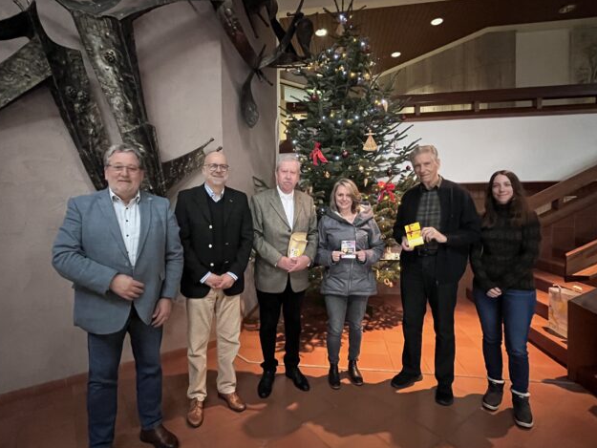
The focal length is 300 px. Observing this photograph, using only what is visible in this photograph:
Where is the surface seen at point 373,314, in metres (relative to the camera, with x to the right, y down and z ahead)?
(0.94, 1.13, 3.85)

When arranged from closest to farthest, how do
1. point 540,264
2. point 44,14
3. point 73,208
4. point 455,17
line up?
point 73,208
point 44,14
point 540,264
point 455,17

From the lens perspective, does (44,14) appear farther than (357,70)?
No

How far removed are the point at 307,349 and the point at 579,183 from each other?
3912 millimetres

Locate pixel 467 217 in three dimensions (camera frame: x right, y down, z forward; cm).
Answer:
(106, -5, 195)

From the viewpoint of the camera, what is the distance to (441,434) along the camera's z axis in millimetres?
1869

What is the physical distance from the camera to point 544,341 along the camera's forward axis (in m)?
2.89

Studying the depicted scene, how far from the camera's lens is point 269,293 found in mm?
2106

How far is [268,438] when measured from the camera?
1.81m

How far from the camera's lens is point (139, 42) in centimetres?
245

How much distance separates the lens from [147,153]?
2.36 meters

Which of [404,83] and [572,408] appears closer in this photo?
[572,408]

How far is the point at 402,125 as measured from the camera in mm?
4755

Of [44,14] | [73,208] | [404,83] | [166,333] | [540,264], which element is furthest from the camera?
[404,83]

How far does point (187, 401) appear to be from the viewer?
2.16 meters

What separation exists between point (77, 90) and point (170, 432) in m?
2.38

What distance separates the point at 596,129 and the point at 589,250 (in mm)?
3266

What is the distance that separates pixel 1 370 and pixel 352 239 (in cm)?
268

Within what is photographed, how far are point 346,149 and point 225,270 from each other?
6.34ft

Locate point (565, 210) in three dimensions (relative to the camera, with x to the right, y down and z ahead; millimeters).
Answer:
(3514, -184, 4113)

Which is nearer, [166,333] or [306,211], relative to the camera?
[306,211]

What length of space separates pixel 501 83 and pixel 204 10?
6.48 m

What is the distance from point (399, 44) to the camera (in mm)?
6733
